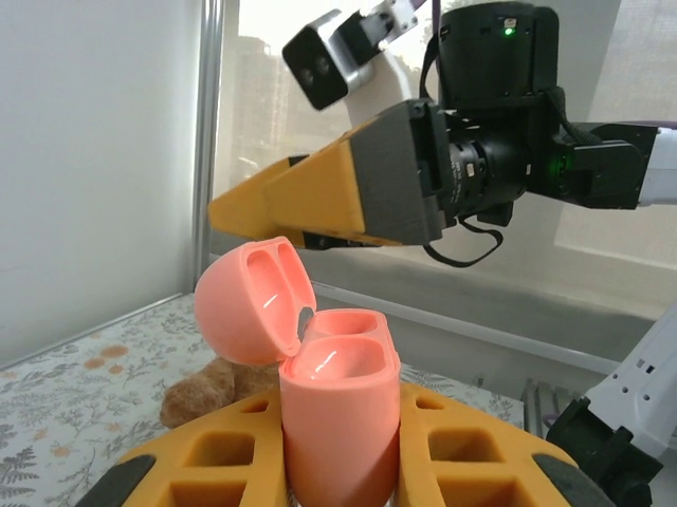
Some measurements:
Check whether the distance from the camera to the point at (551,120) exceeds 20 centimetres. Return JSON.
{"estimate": true}
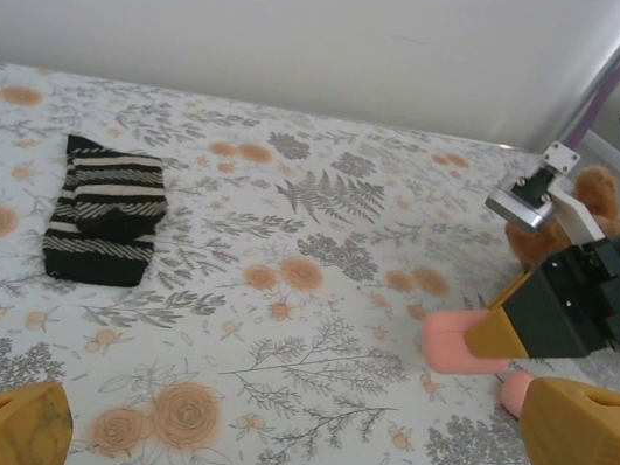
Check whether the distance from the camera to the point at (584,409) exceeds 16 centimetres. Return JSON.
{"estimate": false}
